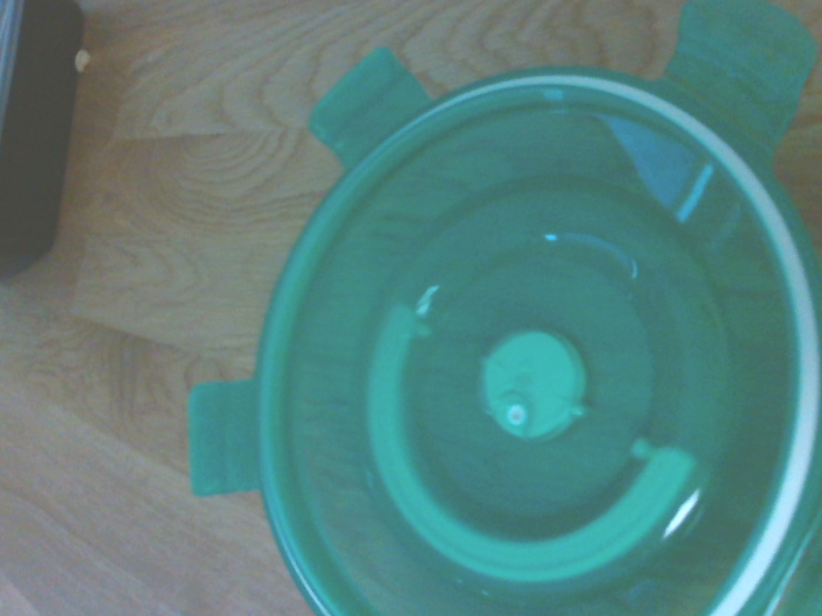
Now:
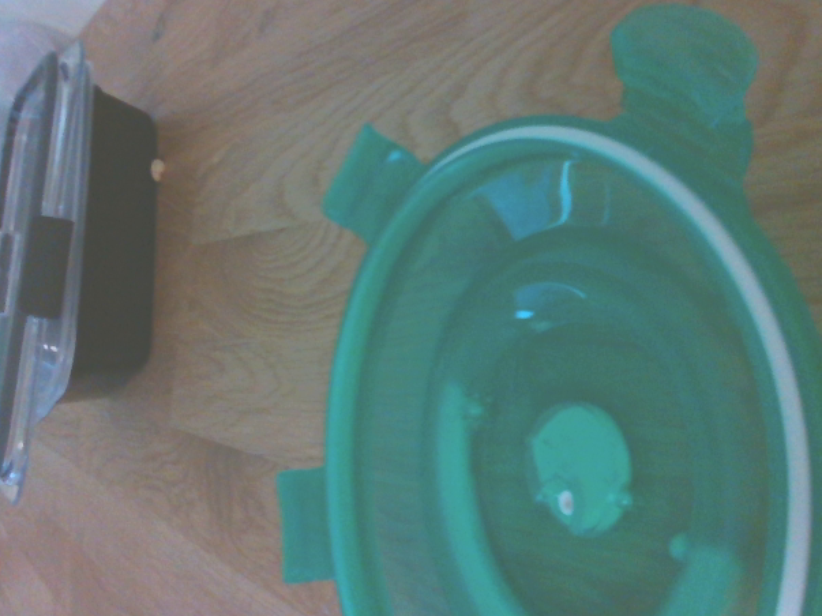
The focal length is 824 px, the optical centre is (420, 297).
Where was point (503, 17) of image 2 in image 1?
out of view
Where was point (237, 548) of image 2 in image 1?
[138, 429]
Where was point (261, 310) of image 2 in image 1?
[186, 209]
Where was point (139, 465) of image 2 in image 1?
[31, 350]
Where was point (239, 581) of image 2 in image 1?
[136, 458]
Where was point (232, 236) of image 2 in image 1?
[161, 136]
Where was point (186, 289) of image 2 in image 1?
[103, 183]
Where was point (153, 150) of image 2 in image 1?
[79, 41]
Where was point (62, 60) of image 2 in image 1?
out of view
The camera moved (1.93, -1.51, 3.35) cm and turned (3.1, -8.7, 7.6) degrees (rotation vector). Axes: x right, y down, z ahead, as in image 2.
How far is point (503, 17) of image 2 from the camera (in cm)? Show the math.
Match in image 1: out of view, so can't triangulate
Estimated depth ≈ 25.3 cm
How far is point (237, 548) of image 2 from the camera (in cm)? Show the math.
Match in image 1: (138, 429)
Lens distortion: small
Without the rotation = (138, 429) rotated by (-3.1, 8.7, -7.6) degrees = (291, 497)
Disparity in x = 291 - 237 = 54 px
Pixels from centre = 291 - 420 = -129 px
Depth = (focal length * move right - pixels from centre * move ahead) / disparity = (824 * 1.93 - (-129) * 3.35) / 54 = (1590.32 - (-432.15)) / 54 = 2022.47 / 54 = 37.5 cm
